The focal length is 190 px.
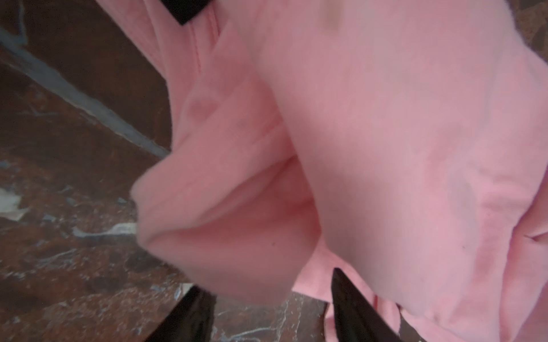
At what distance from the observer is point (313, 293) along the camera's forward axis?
0.116m

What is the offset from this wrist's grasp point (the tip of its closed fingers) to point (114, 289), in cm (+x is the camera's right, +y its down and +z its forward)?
(-7.8, 0.5, 0.1)

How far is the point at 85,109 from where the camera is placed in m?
0.078

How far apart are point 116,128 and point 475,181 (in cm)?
19.6

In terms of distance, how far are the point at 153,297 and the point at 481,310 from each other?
0.211 meters

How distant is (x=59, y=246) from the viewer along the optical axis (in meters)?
0.085

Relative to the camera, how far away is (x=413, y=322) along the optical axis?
15.4 centimetres

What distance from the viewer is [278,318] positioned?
0.124m

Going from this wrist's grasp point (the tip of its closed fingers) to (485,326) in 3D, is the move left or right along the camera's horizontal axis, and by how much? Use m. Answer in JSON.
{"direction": "right", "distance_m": 0.150}

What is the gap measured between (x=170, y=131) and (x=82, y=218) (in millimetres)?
53

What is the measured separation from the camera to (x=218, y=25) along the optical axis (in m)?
0.076

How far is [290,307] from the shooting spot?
0.125 m

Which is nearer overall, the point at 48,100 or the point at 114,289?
the point at 48,100

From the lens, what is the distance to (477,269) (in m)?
0.130

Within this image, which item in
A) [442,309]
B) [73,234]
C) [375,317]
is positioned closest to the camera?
[375,317]

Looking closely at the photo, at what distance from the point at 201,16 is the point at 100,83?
4.8cm

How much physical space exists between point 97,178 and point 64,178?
0.012 metres

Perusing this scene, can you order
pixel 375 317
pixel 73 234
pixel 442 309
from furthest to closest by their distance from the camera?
pixel 442 309 → pixel 73 234 → pixel 375 317

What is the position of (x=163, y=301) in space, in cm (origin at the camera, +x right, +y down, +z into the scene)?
(-5.8, 6.6, 10.3)

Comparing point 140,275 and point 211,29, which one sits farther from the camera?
point 140,275

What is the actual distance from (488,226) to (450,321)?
67 mm

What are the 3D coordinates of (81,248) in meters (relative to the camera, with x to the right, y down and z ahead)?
(-0.088, 0.034, 0.088)

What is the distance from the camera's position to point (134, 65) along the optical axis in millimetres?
79

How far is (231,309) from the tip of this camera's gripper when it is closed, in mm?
41

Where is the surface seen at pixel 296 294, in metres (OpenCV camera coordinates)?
(0.015, 0.075, 0.124)

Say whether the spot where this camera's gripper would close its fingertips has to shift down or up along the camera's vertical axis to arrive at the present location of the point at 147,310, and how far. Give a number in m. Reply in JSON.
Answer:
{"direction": "down", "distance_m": 0.018}

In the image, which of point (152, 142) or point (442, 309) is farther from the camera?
point (442, 309)
